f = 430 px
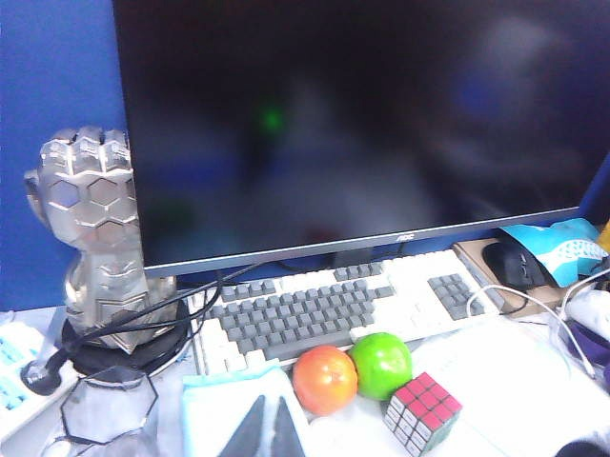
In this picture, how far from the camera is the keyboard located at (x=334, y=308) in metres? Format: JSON {"answer_m": 0.601}
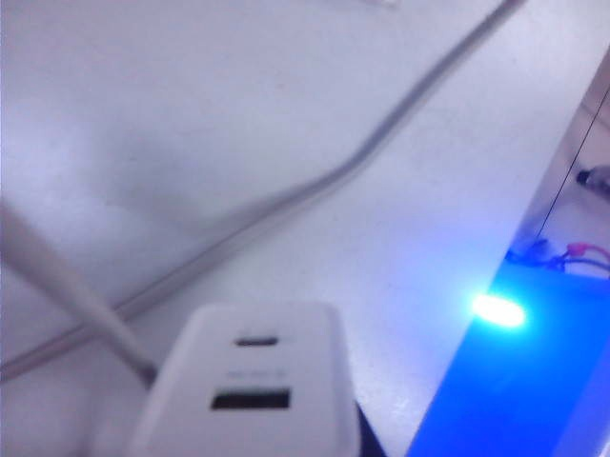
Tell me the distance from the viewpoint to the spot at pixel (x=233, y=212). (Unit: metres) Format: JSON {"answer_m": 0.145}
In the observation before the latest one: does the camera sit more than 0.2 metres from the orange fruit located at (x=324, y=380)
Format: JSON {"answer": true}
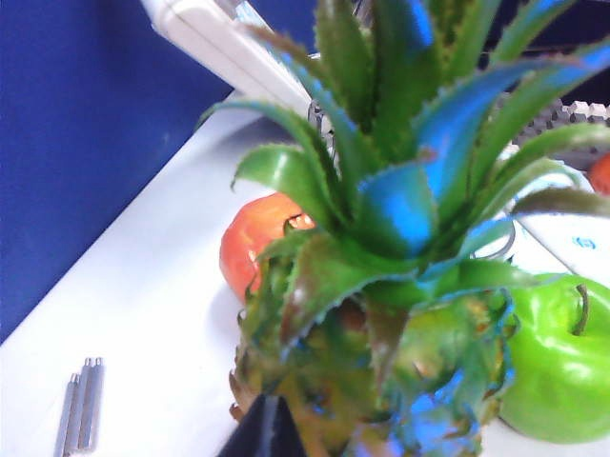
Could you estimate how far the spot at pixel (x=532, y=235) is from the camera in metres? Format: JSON {"answer_m": 0.290}
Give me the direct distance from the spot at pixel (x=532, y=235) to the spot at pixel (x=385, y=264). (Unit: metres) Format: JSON {"answer_m": 0.224}
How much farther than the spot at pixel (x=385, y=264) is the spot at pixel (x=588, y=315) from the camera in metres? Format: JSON {"answer_m": 0.101}
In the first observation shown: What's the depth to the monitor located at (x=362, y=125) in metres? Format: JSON {"answer_m": 0.414}
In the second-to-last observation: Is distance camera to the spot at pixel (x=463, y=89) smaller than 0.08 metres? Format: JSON {"answer": false}
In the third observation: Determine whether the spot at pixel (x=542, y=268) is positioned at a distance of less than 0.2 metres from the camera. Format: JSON {"answer": false}
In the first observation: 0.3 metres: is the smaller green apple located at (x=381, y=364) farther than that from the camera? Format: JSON {"answer": true}
